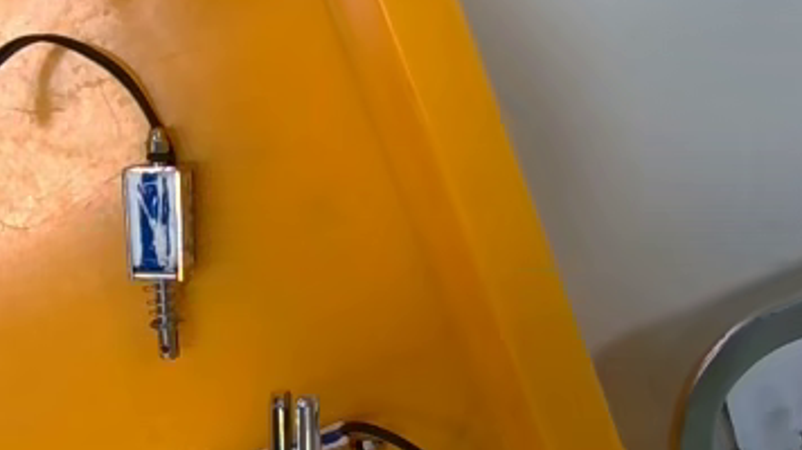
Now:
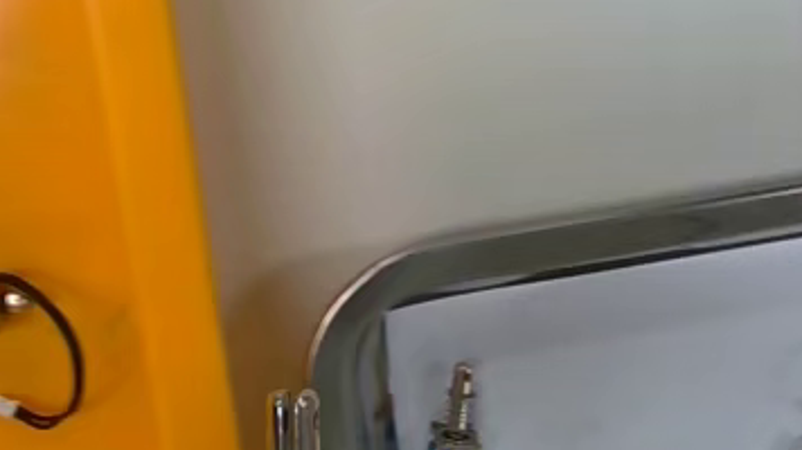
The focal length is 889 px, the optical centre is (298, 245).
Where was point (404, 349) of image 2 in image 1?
[745, 402]
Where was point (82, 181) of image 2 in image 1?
[402, 317]
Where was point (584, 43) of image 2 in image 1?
out of view
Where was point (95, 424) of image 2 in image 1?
out of view
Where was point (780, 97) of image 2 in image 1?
out of view
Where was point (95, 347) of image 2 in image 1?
out of view
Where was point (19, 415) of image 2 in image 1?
out of view
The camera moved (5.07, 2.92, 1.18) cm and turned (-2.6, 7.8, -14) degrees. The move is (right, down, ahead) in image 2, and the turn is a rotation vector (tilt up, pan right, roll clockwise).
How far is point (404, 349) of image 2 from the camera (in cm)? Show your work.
Same point in image 1: (745, 402)
Lens distortion: small
Without the rotation = (745, 402) rotated by (2.6, -7.8, 14) degrees = (558, 437)
Shift in x = 558 − 404 = 154 px
Pixels from centre = 558 − 298 = 260 px
Depth = (focal length × move right − pixels from centre × move ahead) ÷ shift = (889 × 5.07 − 260 × 1.18) ÷ 154 = (4507.23 − 306.8) ÷ 154 = 4200.43 ÷ 154 = 27.3 cm
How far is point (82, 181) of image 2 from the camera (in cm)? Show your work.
Same point in image 1: (402, 317)
Lens distortion: small
Without the rotation = (402, 317) rotated by (2.6, -7.8, 14) degrees = (266, 285)
Shift in x = 266 − 82 = 184 px
Pixels from centre = 266 − 298 = -32 px
Depth = (focal length × move right − pixels from centre × move ahead) ÷ shift = (889 × 5.07 − (-32) × 1.18) ÷ 184 = (4507.23 − (-37.76)) ÷ 184 = 4544.99 ÷ 184 = 24.7 cm
